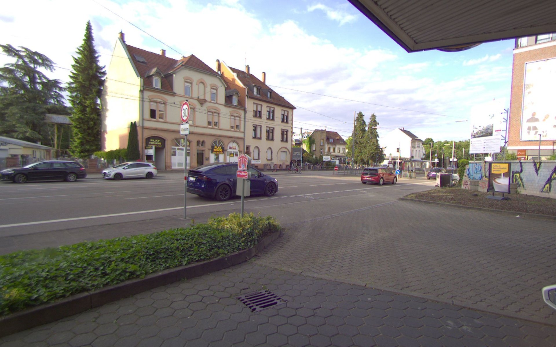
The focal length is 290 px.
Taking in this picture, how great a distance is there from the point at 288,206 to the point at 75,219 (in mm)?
6785

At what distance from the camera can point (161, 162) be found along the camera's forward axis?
35.9 m

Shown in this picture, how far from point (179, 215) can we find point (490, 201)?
10.9 meters

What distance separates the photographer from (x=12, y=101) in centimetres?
6226

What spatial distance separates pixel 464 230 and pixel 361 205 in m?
4.71

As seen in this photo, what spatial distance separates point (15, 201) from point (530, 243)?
15129 mm

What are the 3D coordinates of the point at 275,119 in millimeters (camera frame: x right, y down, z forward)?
(-884, -9558, 50182)

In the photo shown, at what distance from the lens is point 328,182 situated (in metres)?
23.1

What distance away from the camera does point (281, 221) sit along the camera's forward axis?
330 inches

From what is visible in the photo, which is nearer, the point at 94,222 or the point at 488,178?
the point at 94,222

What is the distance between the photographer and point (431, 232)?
679 cm

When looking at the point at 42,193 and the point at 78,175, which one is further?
the point at 78,175

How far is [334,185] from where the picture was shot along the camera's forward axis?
21.1m

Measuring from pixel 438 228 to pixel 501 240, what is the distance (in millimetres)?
1436

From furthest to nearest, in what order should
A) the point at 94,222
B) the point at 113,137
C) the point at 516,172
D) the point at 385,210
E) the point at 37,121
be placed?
1. the point at 37,121
2. the point at 113,137
3. the point at 516,172
4. the point at 385,210
5. the point at 94,222

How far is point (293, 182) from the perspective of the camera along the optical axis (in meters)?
21.7

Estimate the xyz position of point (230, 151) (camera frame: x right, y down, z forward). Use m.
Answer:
(-6.99, -3.19, 40.06)

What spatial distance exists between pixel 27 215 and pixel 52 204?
2034 millimetres

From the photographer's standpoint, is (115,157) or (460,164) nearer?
(460,164)

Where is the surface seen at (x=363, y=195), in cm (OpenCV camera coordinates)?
(455, 104, 1559)

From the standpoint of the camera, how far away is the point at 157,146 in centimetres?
3637

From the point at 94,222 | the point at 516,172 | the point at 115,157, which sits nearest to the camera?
the point at 94,222

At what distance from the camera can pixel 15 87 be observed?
59.4 metres
